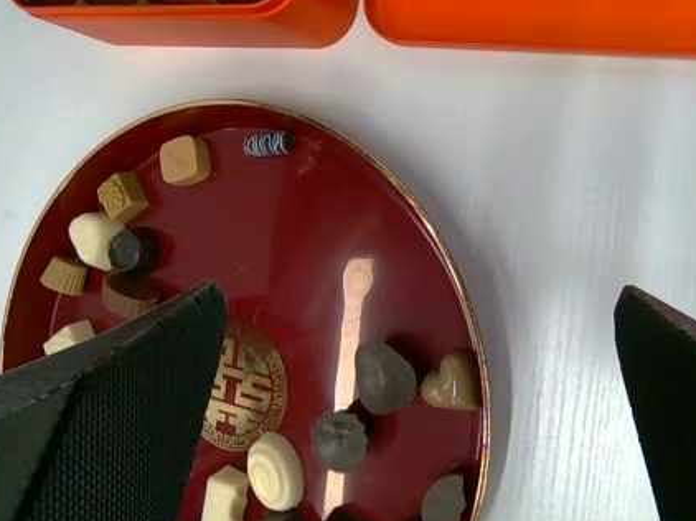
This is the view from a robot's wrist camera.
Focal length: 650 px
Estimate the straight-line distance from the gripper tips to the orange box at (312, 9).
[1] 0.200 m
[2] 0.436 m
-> 1
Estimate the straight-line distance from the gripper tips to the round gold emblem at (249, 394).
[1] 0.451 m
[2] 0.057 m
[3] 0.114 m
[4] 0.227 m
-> 4
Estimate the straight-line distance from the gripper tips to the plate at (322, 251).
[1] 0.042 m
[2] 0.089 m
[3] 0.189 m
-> 3
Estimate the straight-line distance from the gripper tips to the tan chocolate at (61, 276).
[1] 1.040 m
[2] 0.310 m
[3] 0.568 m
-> 2
